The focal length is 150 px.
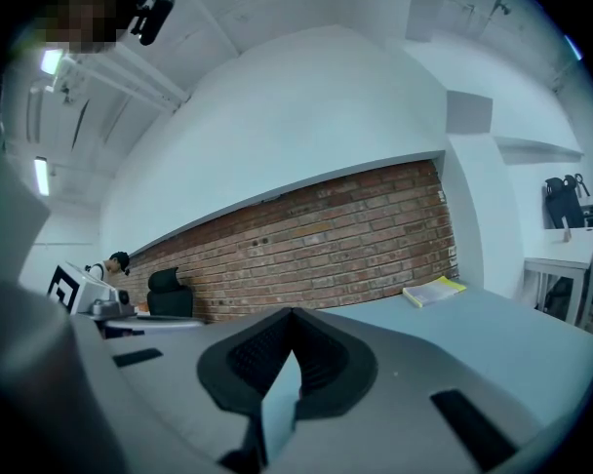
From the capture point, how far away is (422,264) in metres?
0.634

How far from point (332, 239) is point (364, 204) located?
251 millimetres

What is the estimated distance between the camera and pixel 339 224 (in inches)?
29.65

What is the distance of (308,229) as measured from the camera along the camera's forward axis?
79.5cm

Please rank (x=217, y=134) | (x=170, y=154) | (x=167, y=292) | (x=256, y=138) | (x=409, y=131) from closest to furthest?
1. (x=409, y=131)
2. (x=256, y=138)
3. (x=217, y=134)
4. (x=167, y=292)
5. (x=170, y=154)

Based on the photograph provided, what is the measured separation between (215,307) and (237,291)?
0.281 m

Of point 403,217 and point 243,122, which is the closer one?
point 403,217

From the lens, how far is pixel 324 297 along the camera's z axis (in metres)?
0.764

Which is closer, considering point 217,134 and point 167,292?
point 217,134

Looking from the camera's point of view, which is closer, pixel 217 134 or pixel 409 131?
pixel 409 131

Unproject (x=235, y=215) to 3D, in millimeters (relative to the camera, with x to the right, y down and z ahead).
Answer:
(-398, -144, 914)

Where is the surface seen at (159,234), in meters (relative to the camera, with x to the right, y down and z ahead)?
(-1.132, -0.021, 0.954)

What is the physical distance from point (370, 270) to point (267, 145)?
854 millimetres

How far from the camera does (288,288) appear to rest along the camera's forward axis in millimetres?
817

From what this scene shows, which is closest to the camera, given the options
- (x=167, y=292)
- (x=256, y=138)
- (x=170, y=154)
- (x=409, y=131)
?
(x=409, y=131)

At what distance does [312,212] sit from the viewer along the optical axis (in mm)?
790

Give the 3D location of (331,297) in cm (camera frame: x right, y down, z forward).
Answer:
(18.8, 33.1, 75.5)

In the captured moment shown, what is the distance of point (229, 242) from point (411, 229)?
3.529 feet

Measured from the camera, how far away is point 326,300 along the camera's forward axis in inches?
29.96

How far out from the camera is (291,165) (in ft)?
2.227

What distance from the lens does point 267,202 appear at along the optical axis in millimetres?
857

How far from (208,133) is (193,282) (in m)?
1.146

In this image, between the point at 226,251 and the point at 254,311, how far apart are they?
1.436 feet
